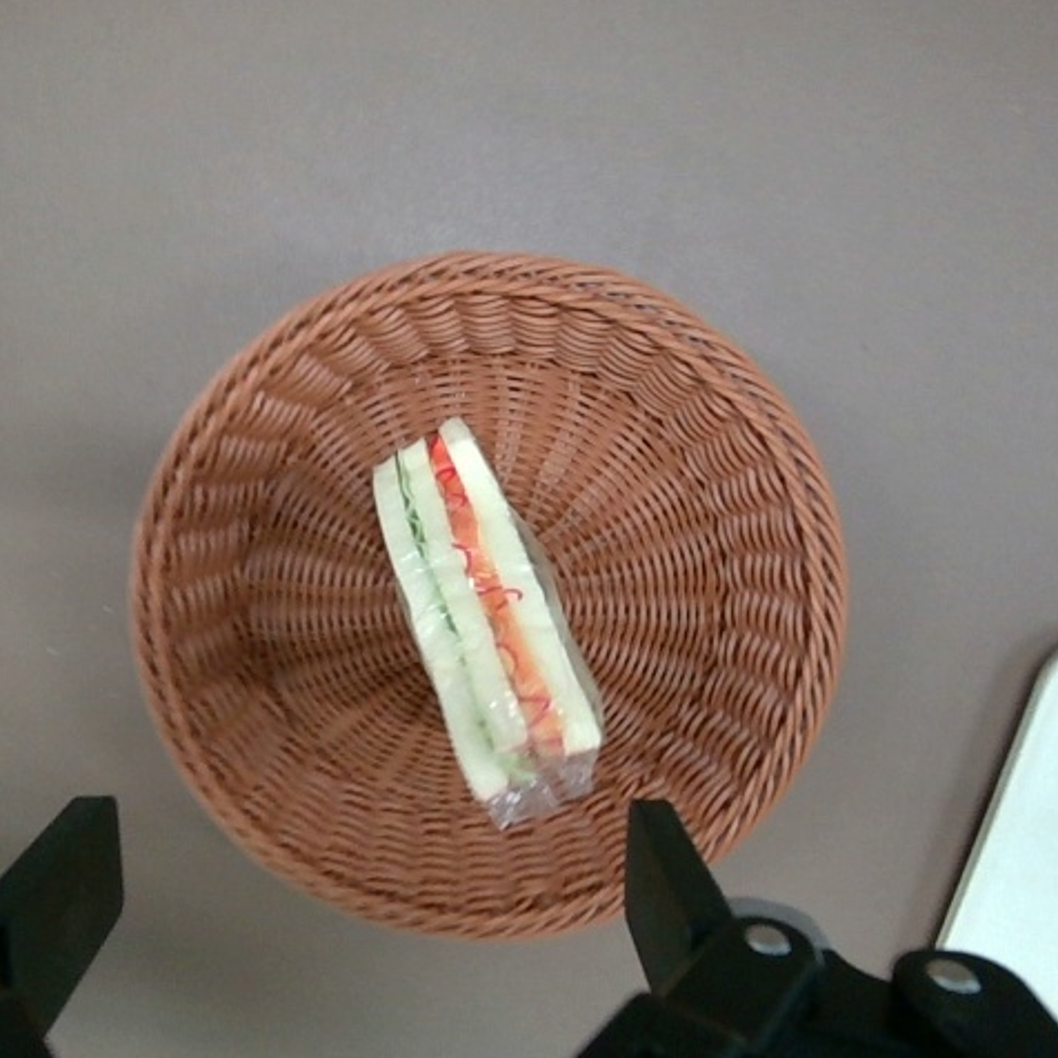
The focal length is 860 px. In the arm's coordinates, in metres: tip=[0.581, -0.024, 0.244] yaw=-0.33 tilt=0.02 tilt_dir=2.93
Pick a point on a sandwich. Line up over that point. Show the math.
Sandwich: pixel (485, 625)
Spot straight below the gripper: (417, 607)
Gap right in the image ≈ 0.025 m
Gap up in the image ≈ -0.004 m
Image right, in the arm's axes = (cos(yaw), sin(yaw)) = (cos(-0.33), sin(-0.33)) = (0.946, -0.324)
Image up, in the arm's axes = (-sin(yaw), cos(yaw)) = (0.324, 0.946)
Move = gap right × image right + gap up × image up = 0.025 × (0.946, -0.324) + (-0.004) × (0.324, 0.946) = (0.022, -0.012) m
New position = tip + move = (0.581, -0.024) + (0.022, -0.012) = (0.603, -0.036) m
Length of the move = √(0.022² + (-0.012)²) = 0.025 m
Already lined up (within 0.02 m)? 0.025 ≥ 0.02, so no
